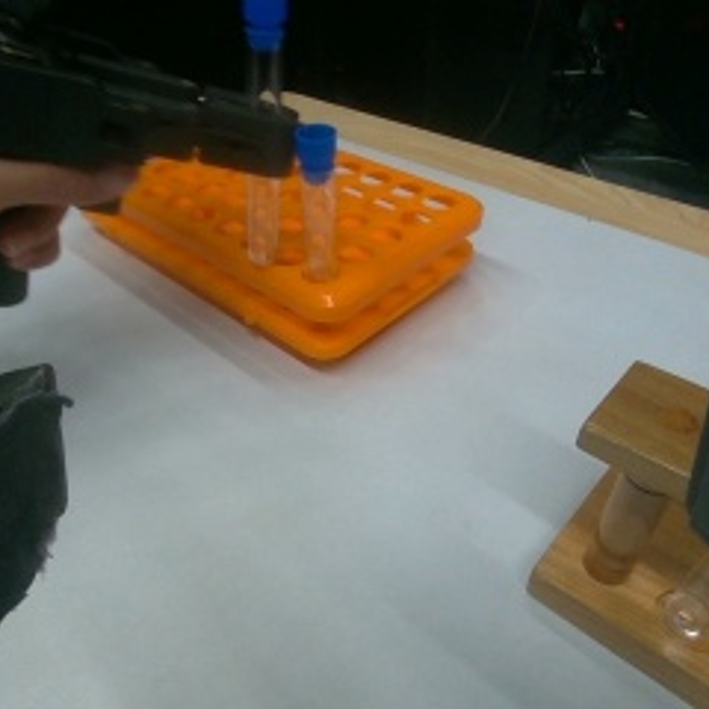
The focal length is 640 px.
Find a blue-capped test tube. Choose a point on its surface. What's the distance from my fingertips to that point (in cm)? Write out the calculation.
Where the fingertips would meet: pixel (359, 391), depth ≈ 11.2 cm
Blue-capped test tube: pixel (317, 134), depth ≈ 24.9 cm
Ahead = object depth - fingertip depth = 24.9 - 11.2 = 13.7 cm
Right of the fingertips ≈ -0.5 cm
Down from the fingertips ≈ -9.1 cm
Total distance = √(ahead² + right² + down²) = √(13.7² + (-0.5)² + (-9.1)²) = 16.5 cm
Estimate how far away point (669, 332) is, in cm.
32.2
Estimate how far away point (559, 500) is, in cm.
25.0
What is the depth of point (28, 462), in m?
0.077
